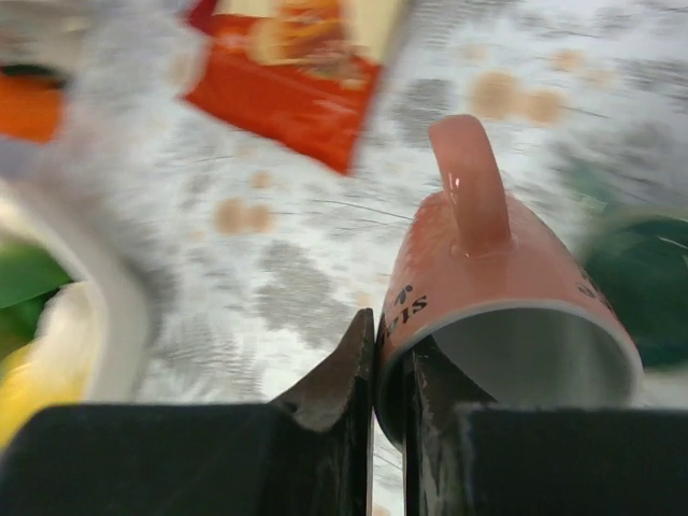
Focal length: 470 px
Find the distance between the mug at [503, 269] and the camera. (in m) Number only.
0.109
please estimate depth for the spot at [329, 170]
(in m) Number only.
0.436
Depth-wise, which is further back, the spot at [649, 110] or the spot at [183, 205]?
spot at [183, 205]
